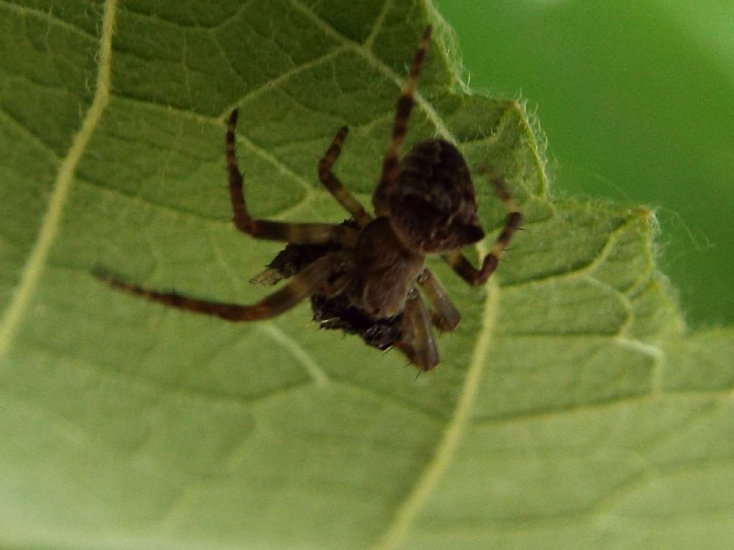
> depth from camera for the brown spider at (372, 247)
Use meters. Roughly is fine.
I'd estimate 0.05 m.
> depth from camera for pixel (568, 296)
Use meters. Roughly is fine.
I'd estimate 0.05 m.
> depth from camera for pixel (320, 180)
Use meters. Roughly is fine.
I'd estimate 0.05 m.
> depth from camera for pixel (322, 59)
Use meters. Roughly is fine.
I'd estimate 0.04 m.
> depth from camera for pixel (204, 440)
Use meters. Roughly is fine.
I'd estimate 0.06 m.
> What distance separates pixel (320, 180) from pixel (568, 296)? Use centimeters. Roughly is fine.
Around 1 cm.
